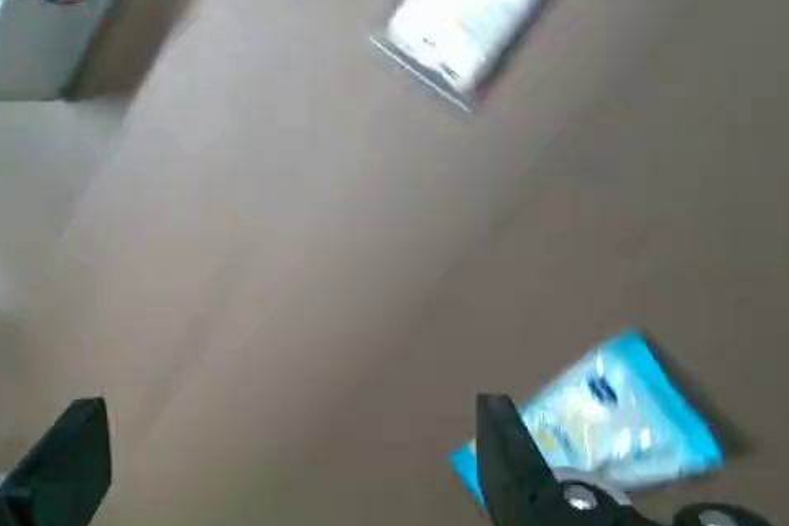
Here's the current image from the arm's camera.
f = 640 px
Question: Can you tell how far the blue-and-white packet at x=595, y=421 is from the camera, in inches? Leave out the unit.
Answer: 17.8

Question: Shift the hand to face the blue-and-white packet at x=595, y=421: how much over and up or down, in inches? Leave out the unit. Use signs: + is left and down.
Answer: (-7.7, +6.0)

